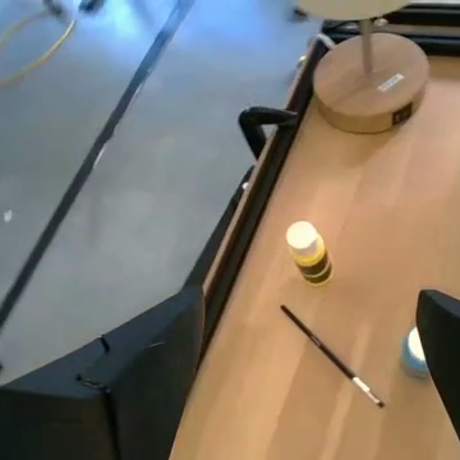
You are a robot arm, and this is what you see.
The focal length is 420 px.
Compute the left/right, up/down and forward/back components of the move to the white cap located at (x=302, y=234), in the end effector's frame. 1.7 centimeters to the right, 7.1 centimeters down and 25.0 centimeters forward
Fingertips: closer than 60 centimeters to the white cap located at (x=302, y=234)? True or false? True
